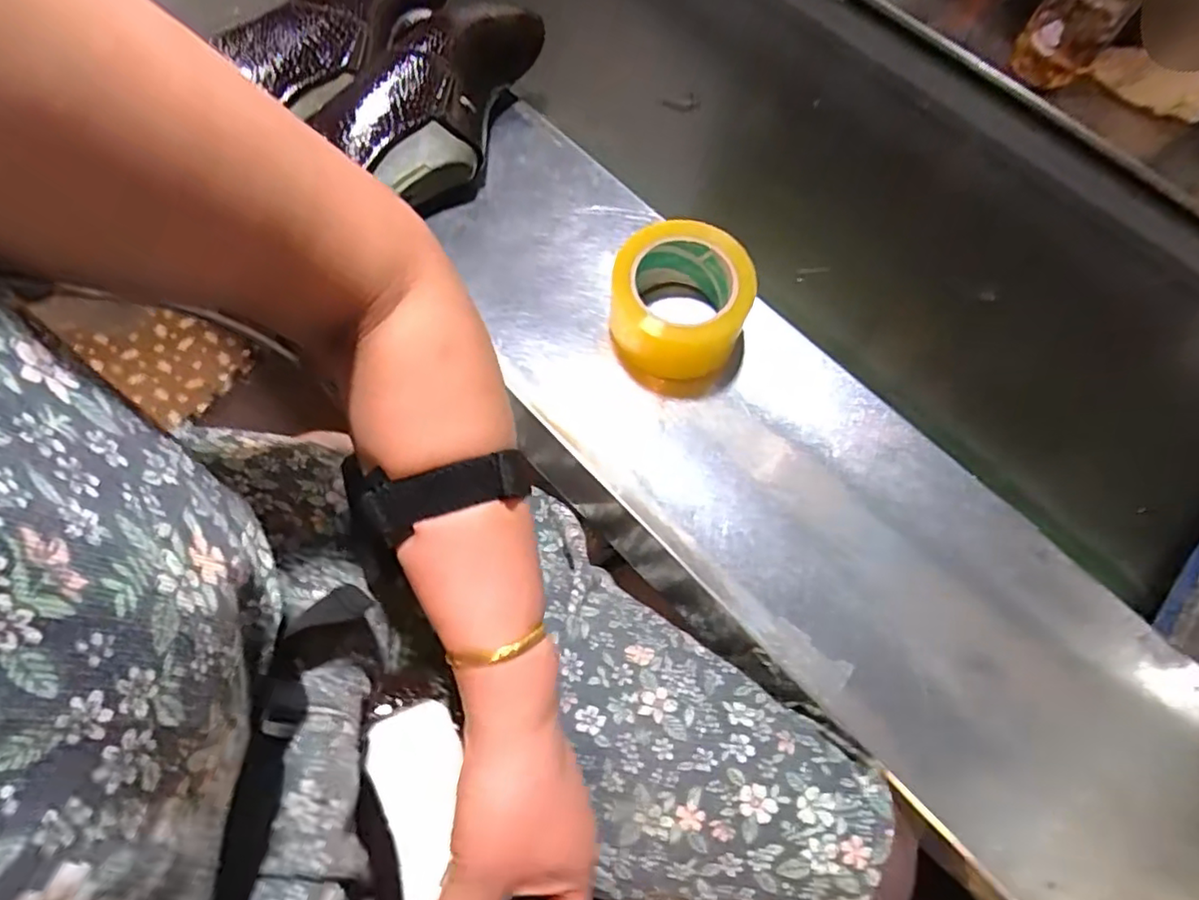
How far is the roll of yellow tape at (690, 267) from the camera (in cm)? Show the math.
Endpoints: (682, 219), (682, 383)
Real size ≈ 13.3 cm
Size in the image = 383 - 219 = 164 px
Focal length ≈ 630 px
Distance = focal length · real size / size in the image = 630 · 13.3 / 164 = 51.1 cm
